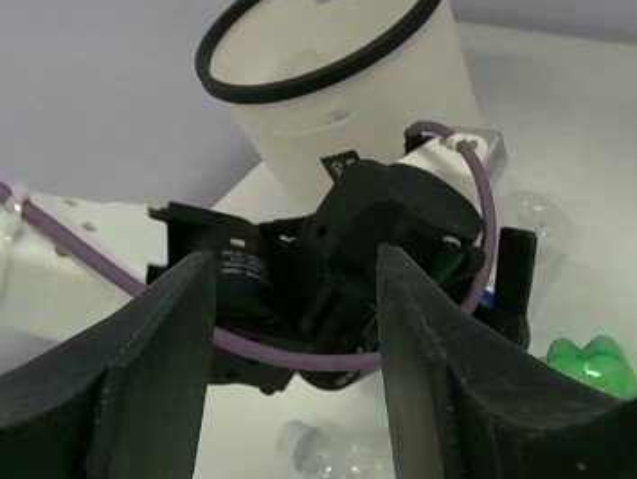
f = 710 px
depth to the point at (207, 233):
13.8 in
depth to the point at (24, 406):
2.9 in
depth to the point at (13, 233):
11.8 in
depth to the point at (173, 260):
13.1 in
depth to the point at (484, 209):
14.2 in
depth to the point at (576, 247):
22.7 in
